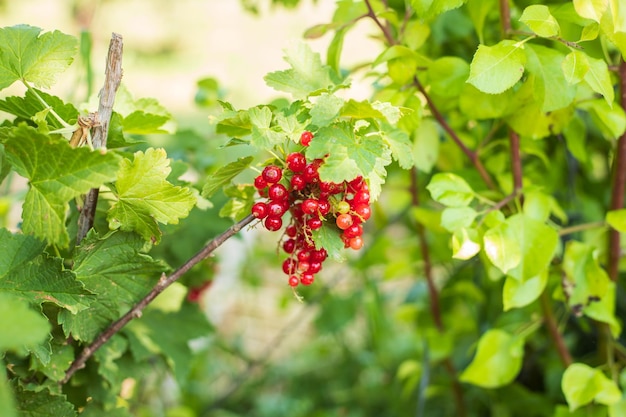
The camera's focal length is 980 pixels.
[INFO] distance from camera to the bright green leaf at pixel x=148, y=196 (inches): 18.9
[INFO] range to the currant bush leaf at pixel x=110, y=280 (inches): 19.9
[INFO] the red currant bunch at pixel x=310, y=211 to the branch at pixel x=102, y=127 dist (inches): 4.4
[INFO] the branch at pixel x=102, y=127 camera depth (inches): 19.1
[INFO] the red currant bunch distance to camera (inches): 18.6
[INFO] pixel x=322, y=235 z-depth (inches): 18.9
